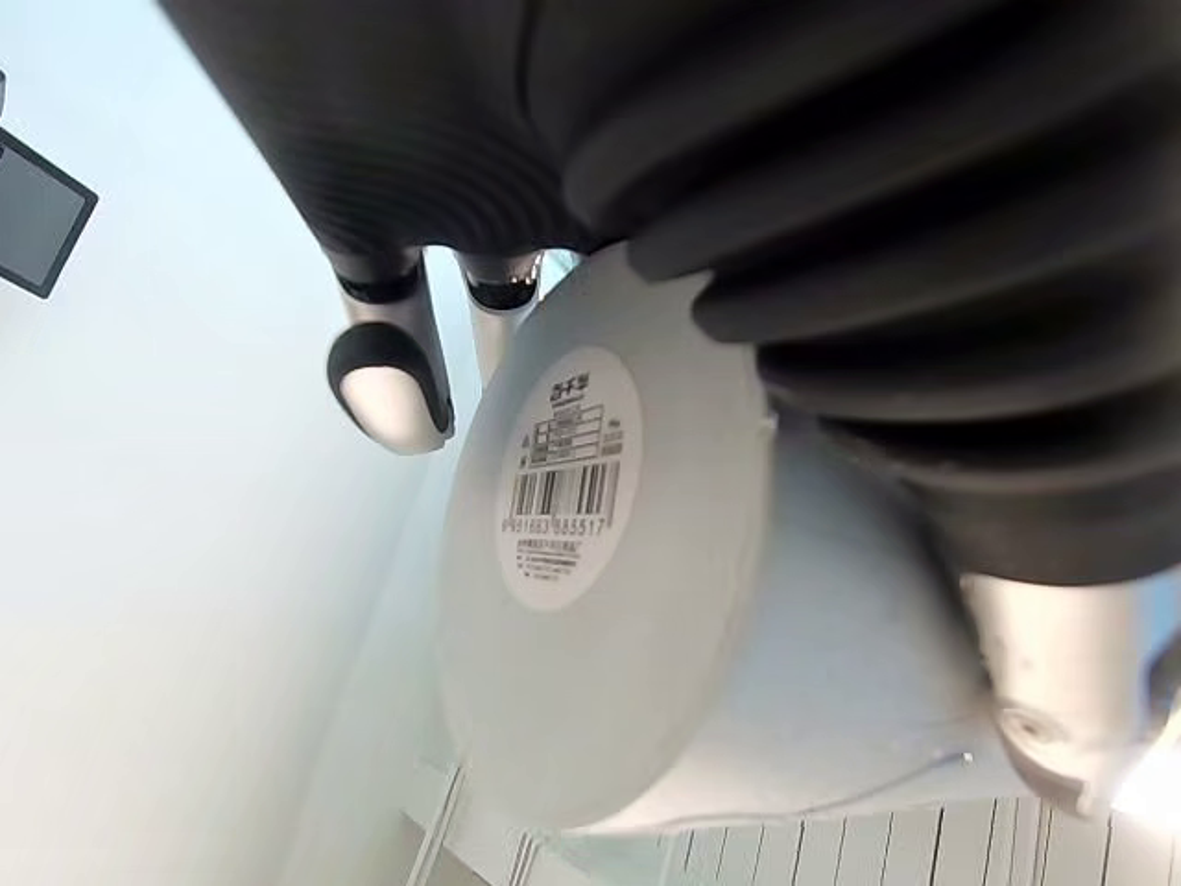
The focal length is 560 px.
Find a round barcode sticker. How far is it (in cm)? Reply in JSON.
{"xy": [576, 447], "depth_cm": 9.0}
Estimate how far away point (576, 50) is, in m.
0.05
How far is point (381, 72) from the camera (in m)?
0.06
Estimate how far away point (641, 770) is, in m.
0.07
